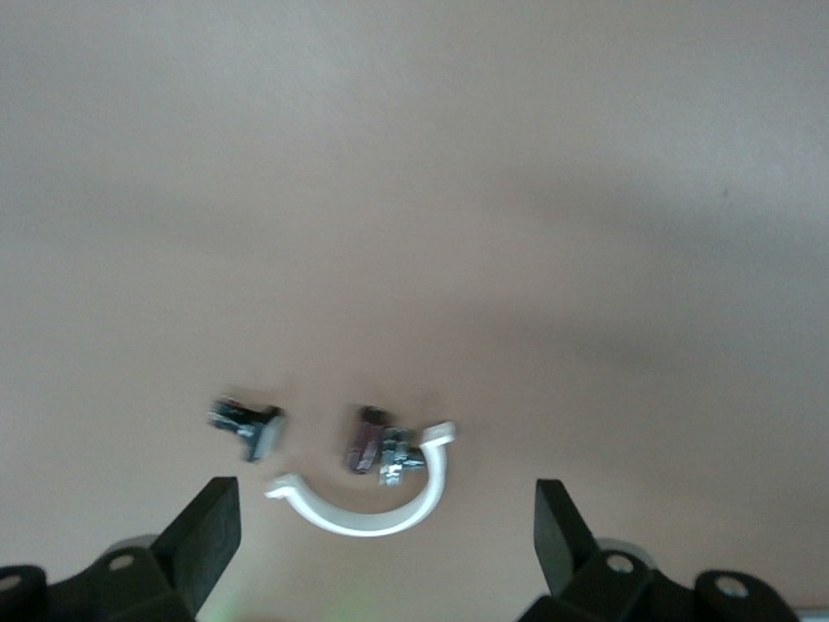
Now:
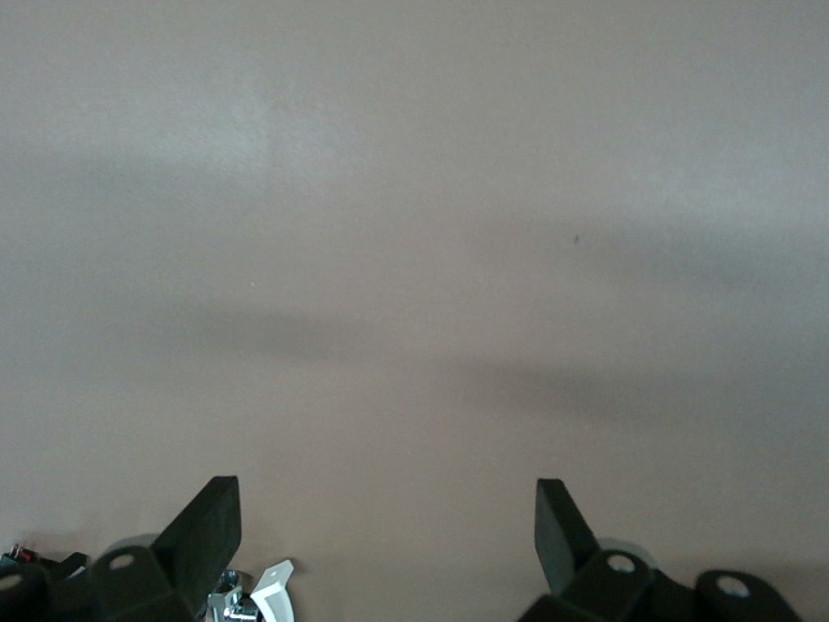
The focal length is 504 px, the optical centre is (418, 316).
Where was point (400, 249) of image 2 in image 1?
[587, 187]
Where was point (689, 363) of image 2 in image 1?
[787, 296]
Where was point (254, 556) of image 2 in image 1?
[418, 418]
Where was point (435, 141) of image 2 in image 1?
[634, 104]
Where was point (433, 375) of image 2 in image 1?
[591, 288]
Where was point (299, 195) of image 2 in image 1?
[516, 135]
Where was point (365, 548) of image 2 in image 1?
[509, 417]
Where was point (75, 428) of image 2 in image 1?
[290, 307]
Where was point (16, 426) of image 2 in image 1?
[240, 302]
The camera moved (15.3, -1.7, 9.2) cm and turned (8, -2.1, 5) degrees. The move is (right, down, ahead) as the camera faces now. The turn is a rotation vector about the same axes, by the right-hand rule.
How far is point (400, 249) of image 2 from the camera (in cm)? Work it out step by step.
Same point in image 1: (587, 187)
Lens distortion: small
Without the rotation = (587, 187) rotated by (-8, 2.1, -5) degrees = (594, 244)
Shift in x = 594 − 400 = 194 px
Pixels from centre = 594 − 418 = 176 px
Depth = (focal length × move right − pixels from centre × move ahead) / shift = (504 × 15.3 − 176 × 9.2) / 194 = (7711.2 − 1619.2) / 194 = 6092 / 194 = 31.4 cm
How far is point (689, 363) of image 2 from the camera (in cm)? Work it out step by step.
Same point in image 1: (787, 296)
Lens distortion: small
Without the rotation = (787, 296) rotated by (-8, 2.1, -5) degrees = (816, 333)
Shift in x = 816 − 689 = 127 px
Pixels from centre = 816 − 418 = 398 px
Depth = (focal length × move right − pixels from centre × move ahead) / shift = (504 × 15.3 − 398 × 9.2) / 127 = (7711.2 − 3661.6) / 127 = 4049.6 / 127 = 31.9 cm
